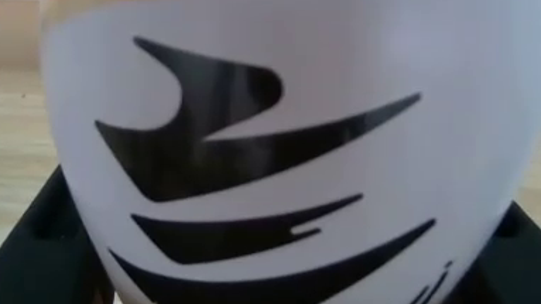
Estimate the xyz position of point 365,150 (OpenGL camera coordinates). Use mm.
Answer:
(11, 0, -56)

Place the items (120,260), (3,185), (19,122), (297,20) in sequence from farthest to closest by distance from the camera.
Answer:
(19,122) → (3,185) → (120,260) → (297,20)

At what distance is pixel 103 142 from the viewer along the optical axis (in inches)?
2.37

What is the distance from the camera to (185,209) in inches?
2.38

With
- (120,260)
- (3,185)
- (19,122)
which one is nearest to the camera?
(120,260)

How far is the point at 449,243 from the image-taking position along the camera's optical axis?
69 mm

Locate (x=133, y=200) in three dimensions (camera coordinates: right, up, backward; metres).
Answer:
(-0.019, -0.007, -0.062)

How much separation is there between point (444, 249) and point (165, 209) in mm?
39

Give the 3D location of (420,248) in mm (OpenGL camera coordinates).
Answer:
(20, -13, -66)

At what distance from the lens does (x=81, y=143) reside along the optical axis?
6.3 centimetres

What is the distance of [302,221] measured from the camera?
6.0 cm

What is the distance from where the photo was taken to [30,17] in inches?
15.76

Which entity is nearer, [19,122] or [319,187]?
[319,187]

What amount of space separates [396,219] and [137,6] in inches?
1.64

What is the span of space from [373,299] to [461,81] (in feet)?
0.11

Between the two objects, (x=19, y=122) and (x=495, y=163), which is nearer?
(x=495, y=163)

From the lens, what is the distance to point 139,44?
0.173ft

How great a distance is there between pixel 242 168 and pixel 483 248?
0.156 feet

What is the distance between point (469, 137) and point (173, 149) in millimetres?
37

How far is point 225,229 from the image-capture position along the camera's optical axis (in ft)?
0.20

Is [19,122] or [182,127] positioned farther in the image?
[19,122]

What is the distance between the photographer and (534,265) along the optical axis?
0.08 meters
